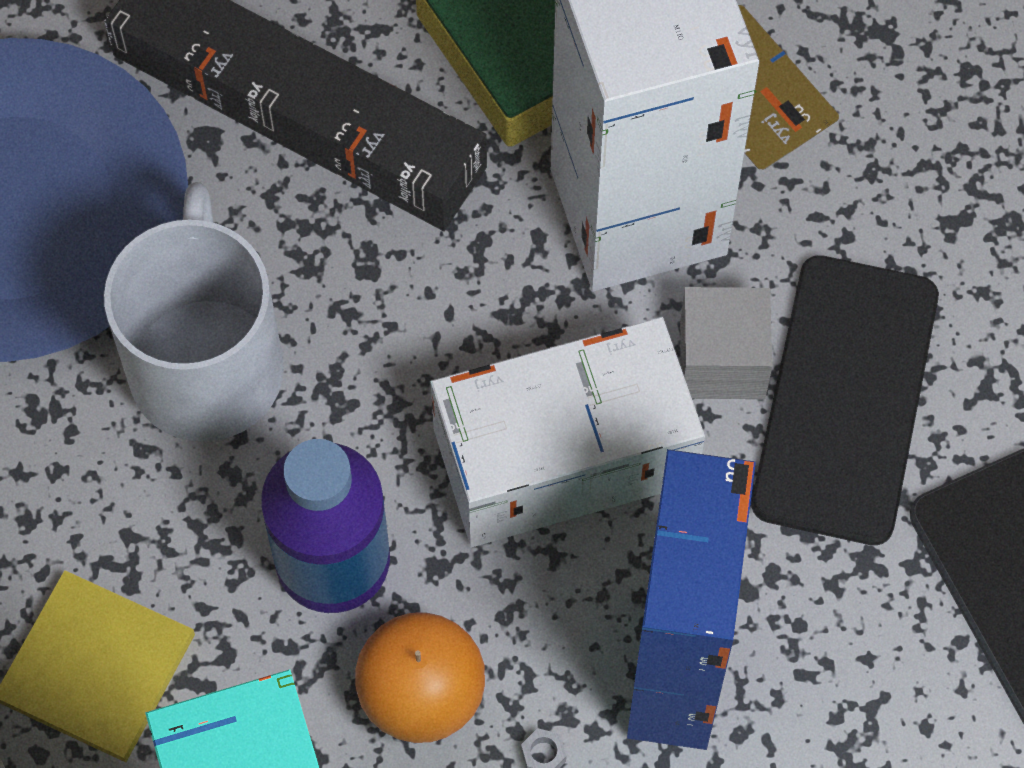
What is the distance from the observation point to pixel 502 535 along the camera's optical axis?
1.374 meters

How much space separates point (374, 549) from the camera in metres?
1.315

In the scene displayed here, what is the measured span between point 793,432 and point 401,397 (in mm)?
197

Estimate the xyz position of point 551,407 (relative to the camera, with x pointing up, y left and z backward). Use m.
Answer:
(-0.011, -0.019, -1.336)

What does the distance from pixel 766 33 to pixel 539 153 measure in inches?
5.54

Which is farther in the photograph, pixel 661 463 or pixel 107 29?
pixel 107 29

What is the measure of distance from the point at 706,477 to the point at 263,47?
15.10 inches

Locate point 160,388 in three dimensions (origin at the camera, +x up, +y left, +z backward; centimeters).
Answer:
(-0.2, 16.9, -134.3)

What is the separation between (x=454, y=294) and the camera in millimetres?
1431

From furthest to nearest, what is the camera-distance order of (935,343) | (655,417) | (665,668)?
(935,343)
(655,417)
(665,668)

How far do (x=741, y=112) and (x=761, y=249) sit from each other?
0.158 metres

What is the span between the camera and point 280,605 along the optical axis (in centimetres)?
136.6

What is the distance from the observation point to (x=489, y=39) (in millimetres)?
1445

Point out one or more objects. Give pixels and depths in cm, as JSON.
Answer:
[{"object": "mug", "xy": [195, 318], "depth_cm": 142.1}, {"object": "tile", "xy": [95, 665], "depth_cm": 134.4}]

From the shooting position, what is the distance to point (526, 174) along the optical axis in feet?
4.782

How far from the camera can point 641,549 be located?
137.7 centimetres

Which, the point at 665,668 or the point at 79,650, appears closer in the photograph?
the point at 665,668

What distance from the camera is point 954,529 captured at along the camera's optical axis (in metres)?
1.372
